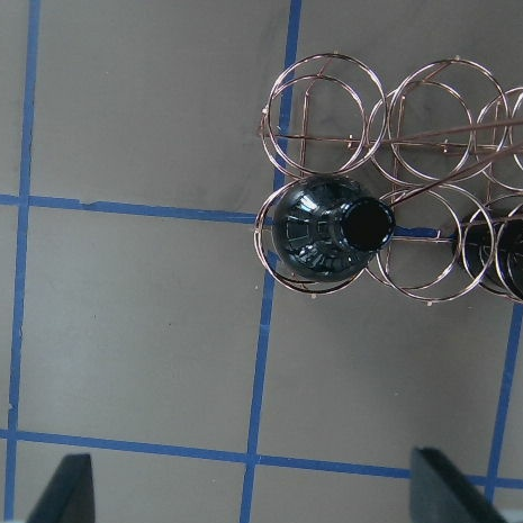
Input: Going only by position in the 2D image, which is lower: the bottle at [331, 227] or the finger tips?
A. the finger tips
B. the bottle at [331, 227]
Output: A
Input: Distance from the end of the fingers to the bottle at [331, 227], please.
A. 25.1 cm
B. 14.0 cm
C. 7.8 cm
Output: B
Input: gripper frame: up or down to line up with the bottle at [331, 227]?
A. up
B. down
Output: A
